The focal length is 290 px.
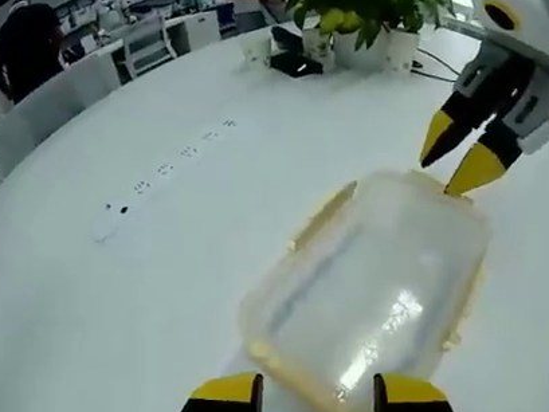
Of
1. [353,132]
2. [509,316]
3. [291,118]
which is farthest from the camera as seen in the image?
[291,118]

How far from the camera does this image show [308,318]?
0.691ft

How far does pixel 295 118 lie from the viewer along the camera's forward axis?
0.428 metres

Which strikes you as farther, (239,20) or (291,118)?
(239,20)

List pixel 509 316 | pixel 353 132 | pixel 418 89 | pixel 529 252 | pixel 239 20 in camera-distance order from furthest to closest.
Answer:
1. pixel 239 20
2. pixel 418 89
3. pixel 353 132
4. pixel 529 252
5. pixel 509 316

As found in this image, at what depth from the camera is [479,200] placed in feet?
0.911

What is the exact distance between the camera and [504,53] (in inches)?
5.53

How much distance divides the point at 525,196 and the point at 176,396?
0.463m

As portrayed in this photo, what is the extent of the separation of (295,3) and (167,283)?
24.39 inches

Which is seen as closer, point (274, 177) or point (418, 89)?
point (274, 177)

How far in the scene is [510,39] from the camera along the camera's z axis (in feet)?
0.429

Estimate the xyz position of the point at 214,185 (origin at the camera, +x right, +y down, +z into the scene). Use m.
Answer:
(-0.072, -0.025, 0.335)

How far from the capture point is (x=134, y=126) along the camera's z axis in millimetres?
500

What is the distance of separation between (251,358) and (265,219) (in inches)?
5.50

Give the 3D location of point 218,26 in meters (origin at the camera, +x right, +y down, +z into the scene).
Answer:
(-0.711, -2.045, 2.719)

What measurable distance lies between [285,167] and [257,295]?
0.555 feet

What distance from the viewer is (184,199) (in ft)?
1.069

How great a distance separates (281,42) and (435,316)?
28.85 inches

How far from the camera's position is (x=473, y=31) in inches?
83.22

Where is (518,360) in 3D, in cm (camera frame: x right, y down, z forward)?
(20.5, 12.7, 14.7)

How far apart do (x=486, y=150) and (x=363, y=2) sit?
1.528 ft

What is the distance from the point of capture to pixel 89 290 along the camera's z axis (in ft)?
0.830

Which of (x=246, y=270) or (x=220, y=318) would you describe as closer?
(x=220, y=318)
